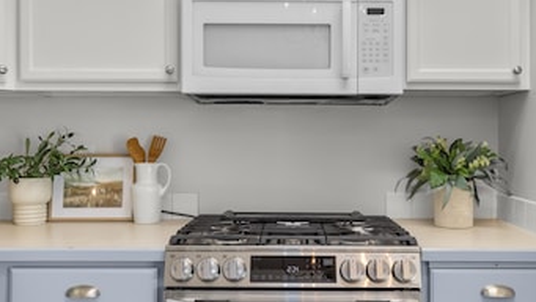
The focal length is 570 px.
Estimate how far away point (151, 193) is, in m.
2.27
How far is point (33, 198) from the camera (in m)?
2.23
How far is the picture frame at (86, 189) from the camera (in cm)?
235.2
